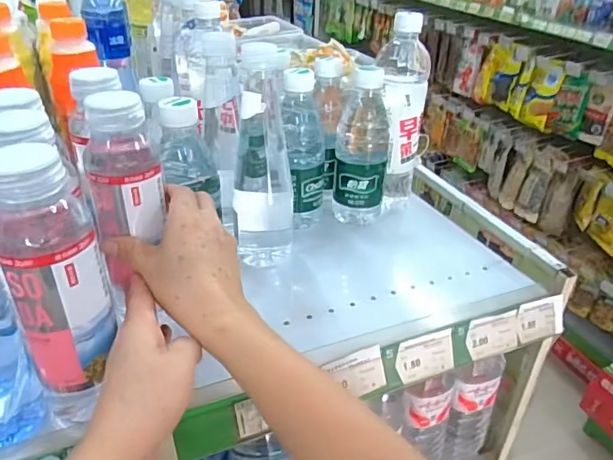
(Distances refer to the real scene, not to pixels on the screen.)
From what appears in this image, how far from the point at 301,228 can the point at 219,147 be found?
0.16 metres

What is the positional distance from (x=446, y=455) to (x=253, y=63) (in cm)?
50.8

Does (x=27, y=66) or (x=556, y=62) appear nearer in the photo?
(x=27, y=66)

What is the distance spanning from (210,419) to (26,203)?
0.20 metres

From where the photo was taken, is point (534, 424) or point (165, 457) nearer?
point (165, 457)

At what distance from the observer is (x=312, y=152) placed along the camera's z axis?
1.815 ft

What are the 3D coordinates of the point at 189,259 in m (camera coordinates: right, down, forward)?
(-0.080, 0.020, 0.340)

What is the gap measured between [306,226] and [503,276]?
0.23 m

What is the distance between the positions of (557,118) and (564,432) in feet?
3.91

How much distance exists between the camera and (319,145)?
0.55m

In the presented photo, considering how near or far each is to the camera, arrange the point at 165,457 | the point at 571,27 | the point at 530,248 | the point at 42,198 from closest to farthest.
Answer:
the point at 42,198, the point at 165,457, the point at 530,248, the point at 571,27

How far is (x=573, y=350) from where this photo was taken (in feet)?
6.51

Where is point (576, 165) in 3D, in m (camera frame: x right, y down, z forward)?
(0.987, -0.234, 1.856)

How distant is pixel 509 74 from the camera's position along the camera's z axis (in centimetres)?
197.9

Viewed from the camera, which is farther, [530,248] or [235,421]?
[530,248]

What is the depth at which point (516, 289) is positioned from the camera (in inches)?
19.29

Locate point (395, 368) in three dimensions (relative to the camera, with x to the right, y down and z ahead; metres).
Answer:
(0.076, 0.119, 0.429)

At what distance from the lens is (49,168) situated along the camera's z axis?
0.890 feet

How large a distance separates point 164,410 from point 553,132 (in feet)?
6.35

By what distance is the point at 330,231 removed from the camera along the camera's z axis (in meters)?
0.59

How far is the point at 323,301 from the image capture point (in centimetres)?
48.0

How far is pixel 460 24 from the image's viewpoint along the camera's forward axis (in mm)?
2204

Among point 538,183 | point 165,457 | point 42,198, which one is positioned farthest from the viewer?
point 538,183
